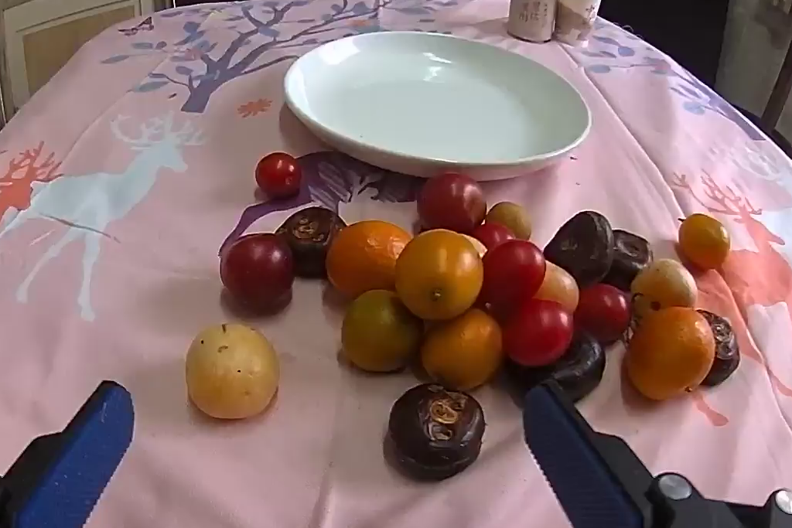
How much jaw opening does the small orange fruit at (438,277) require?

35 millimetres

From this vantage point, how far off is the dark purple fruit at (434,437)?

168 millimetres

